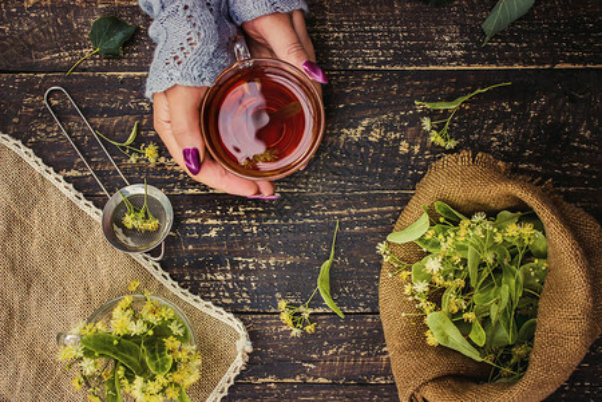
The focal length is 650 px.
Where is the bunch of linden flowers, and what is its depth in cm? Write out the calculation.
Position in the image: (476, 283)
Endpoints: (434, 205), (526, 369)
Span in pixels = sqrt((526 - 434)**2 + (369 - 205)**2) = 188 px
Actual span ~ 13.8 cm
Depth = focal length * actual span / span in pixels = 650 * 13.8 / 188 = 47.7 cm
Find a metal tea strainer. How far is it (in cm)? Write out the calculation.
Position in the image: (119, 205)
Endpoints: (50, 89), (162, 257)
Span in pixels = sqrt((162 - 50)**2 + (257 - 89)**2) = 202 px
Actual span ~ 16.6 cm
Depth = focal length * actual span / span in pixels = 650 * 16.6 / 202 = 53.4 cm
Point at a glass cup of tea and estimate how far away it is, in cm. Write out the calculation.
Position in the image: (261, 117)
Endpoints: (234, 42), (284, 176)
Span in pixels = sqrt((284 - 234)**2 + (176 - 42)**2) = 143 px
Actual span ~ 10.7 cm
Depth = focal length * actual span / span in pixels = 650 * 10.7 / 143 = 48.6 cm
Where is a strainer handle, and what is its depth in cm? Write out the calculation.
Position in the image: (72, 142)
Endpoints: (48, 89), (110, 197)
Span in pixels = sqrt((110 - 48)**2 + (197 - 89)**2) = 125 px
Actual span ~ 10.4 cm
Depth = focal length * actual span / span in pixels = 650 * 10.4 / 125 = 54.1 cm
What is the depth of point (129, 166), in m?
0.545
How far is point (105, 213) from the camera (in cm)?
52.8
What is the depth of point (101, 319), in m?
0.504
